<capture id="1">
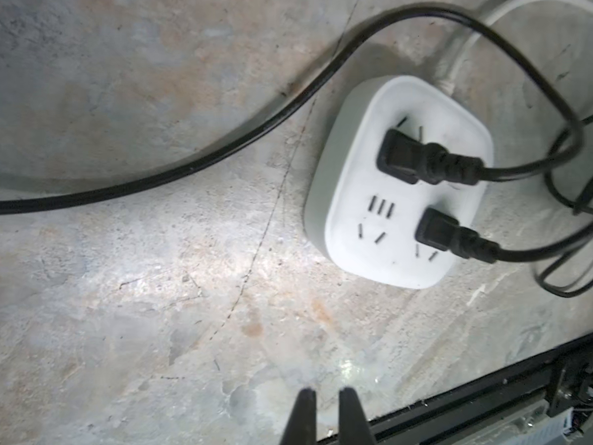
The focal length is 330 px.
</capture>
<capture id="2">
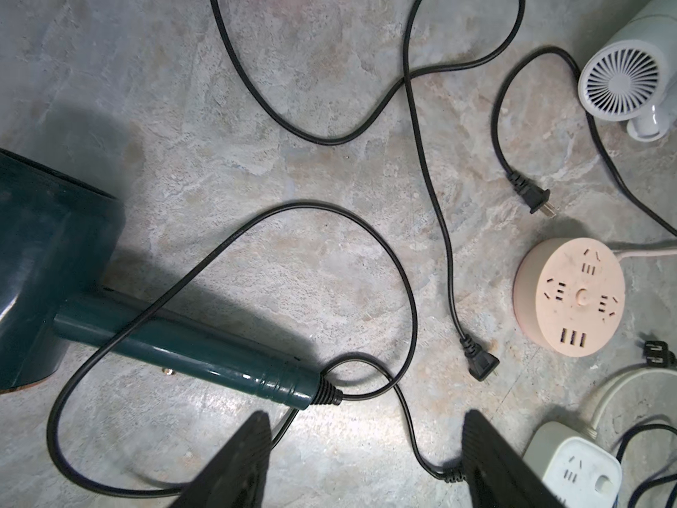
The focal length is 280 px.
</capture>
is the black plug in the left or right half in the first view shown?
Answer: Right
